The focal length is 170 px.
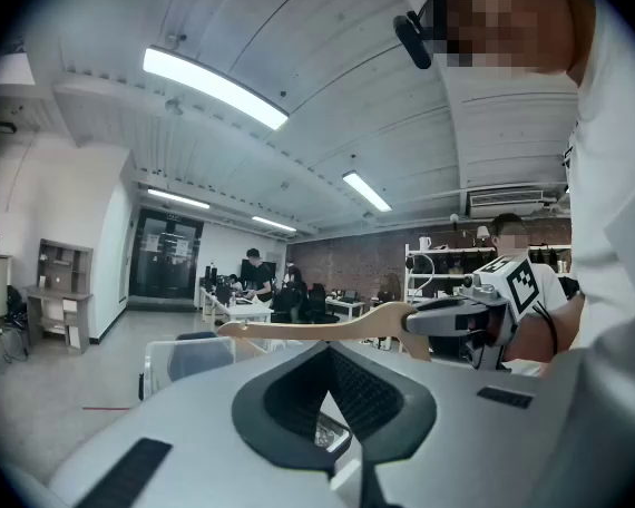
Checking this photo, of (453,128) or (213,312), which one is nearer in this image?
(453,128)

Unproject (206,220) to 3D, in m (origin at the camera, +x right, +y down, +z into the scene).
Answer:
(-3.174, -0.976, 4.304)

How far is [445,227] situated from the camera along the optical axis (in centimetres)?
299.3

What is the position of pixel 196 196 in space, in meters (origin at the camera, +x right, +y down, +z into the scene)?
(-2.549, -1.210, 3.033)

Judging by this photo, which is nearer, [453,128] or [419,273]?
[453,128]

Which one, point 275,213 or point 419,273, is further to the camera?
point 275,213

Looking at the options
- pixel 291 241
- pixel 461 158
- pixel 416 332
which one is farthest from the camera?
pixel 291 241

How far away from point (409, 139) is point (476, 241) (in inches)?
86.48

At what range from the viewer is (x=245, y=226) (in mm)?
5135

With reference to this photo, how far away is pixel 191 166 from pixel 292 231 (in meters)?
3.479

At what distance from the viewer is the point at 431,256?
2.670 meters

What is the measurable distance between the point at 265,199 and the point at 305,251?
7.778 feet

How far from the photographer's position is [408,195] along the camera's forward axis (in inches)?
115.47

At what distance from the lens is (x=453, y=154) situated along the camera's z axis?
1.638m

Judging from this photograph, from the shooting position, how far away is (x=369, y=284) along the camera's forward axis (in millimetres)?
3906

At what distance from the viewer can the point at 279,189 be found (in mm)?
3215

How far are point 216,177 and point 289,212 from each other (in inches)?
78.79

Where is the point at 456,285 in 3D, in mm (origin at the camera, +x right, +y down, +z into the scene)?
(2443, 559, 2408)

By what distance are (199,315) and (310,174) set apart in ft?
14.667

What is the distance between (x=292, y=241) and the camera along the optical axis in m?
5.855

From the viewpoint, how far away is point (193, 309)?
4.260 m

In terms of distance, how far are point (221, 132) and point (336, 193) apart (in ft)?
6.922

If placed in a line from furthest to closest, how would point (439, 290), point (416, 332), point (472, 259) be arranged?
1. point (439, 290)
2. point (472, 259)
3. point (416, 332)
